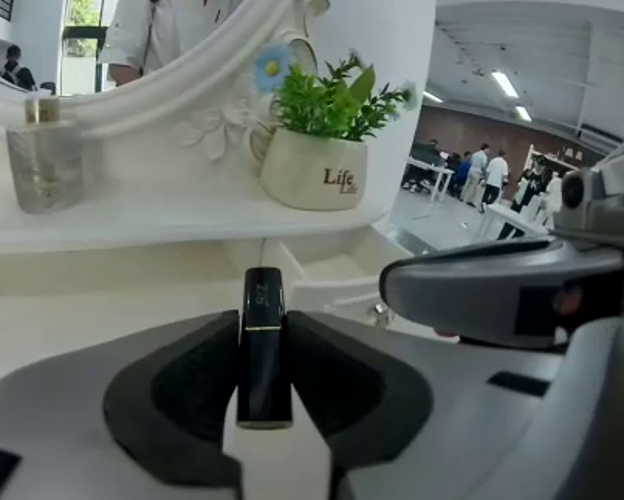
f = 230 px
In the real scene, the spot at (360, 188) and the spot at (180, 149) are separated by 21.8 centimeters, point to point.
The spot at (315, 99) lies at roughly 17.1 centimeters from the camera.
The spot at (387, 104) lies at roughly 23.7 centimeters from the camera.
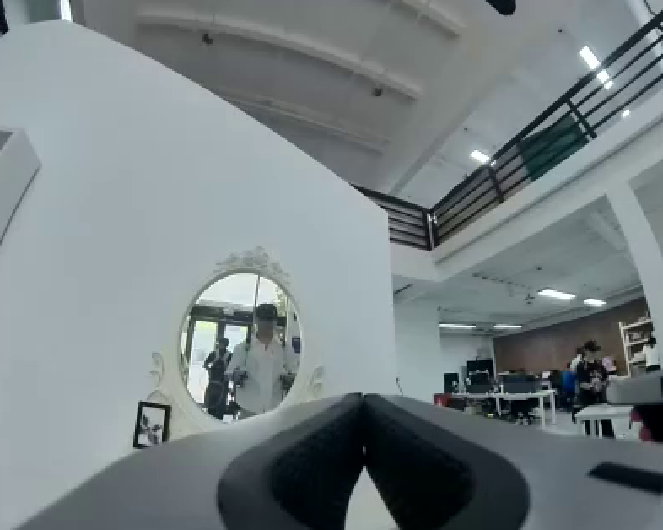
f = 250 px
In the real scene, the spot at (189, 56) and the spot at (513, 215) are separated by 576.3 centimeters, point to point.
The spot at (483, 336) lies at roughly 546.0 centimeters from the camera.
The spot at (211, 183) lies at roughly 111.3 centimeters from the camera.
